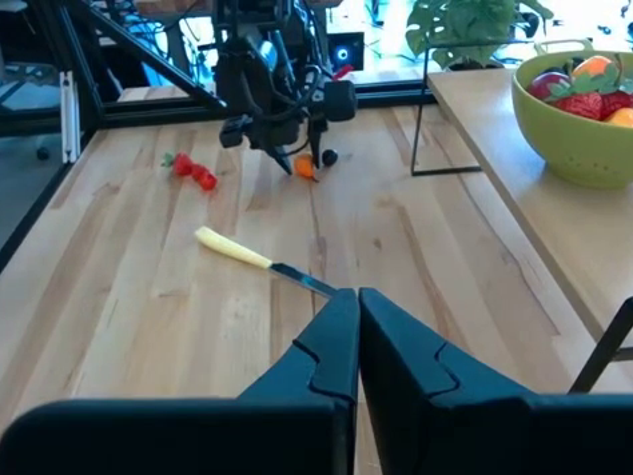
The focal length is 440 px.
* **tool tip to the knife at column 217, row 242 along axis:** 38.3 centimetres
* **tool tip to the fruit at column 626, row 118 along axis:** 19.5 centimetres
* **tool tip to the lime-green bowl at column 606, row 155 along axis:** 19.6 centimetres
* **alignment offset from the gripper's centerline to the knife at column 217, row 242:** 13.7 centimetres left; 12.8 centimetres down
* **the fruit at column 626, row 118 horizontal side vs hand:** right
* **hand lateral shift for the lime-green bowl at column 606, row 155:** 18.0 centimetres right
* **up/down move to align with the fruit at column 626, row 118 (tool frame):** 3.1 centimetres up
